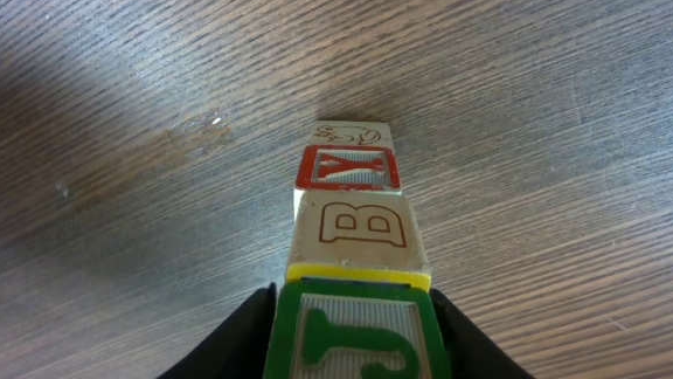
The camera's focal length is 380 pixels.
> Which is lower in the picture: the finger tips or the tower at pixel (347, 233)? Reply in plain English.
The finger tips are lower in the picture.
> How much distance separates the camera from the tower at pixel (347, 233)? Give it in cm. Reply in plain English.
9 cm.
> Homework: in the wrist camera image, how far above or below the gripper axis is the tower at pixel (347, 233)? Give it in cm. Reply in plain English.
Move 2 cm up.
